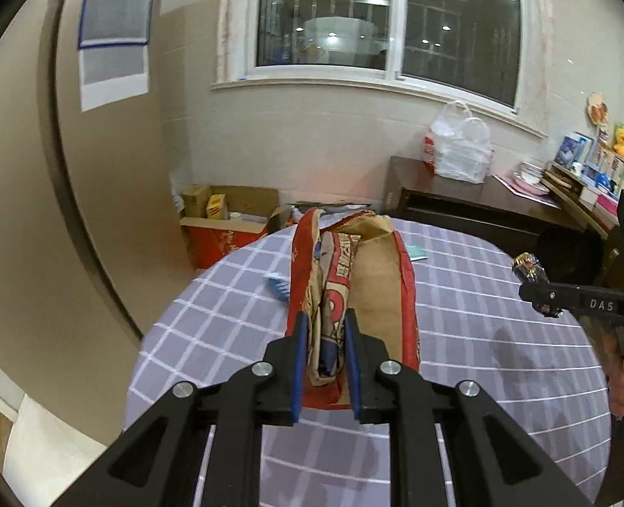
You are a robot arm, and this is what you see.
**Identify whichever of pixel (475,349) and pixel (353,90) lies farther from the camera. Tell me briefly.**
Of pixel (475,349) and pixel (353,90), the one sitting further away is pixel (353,90).

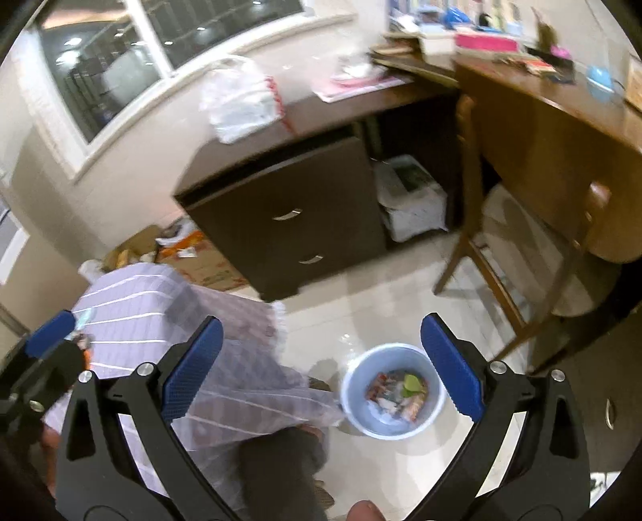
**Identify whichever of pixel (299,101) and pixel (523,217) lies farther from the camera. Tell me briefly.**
Of pixel (299,101) and pixel (523,217), the one sitting further away is pixel (299,101).

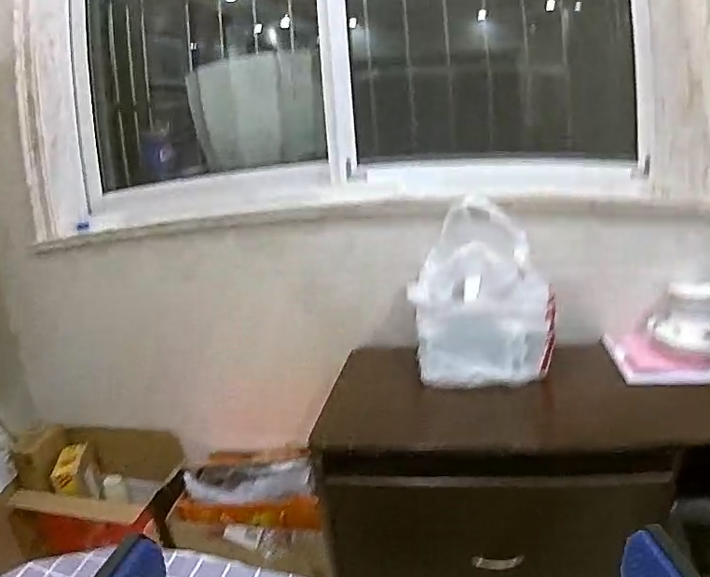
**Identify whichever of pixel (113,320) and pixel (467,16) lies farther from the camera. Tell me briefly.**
Of pixel (113,320) and pixel (467,16), the one sitting further away is pixel (113,320).

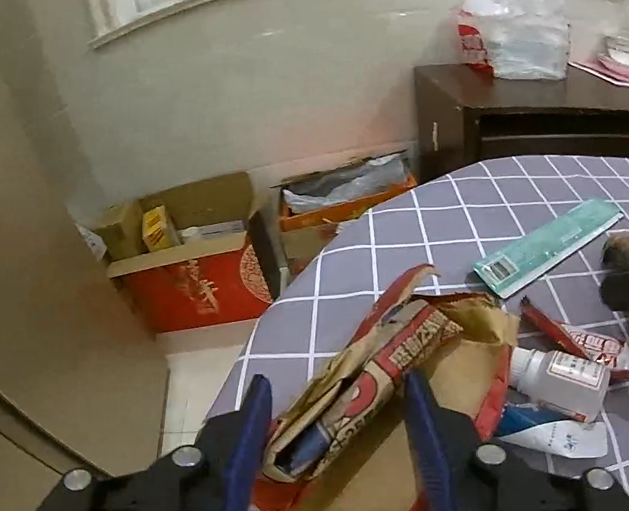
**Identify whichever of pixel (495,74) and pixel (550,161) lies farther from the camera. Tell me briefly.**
Of pixel (495,74) and pixel (550,161), the one sitting further away is pixel (495,74).

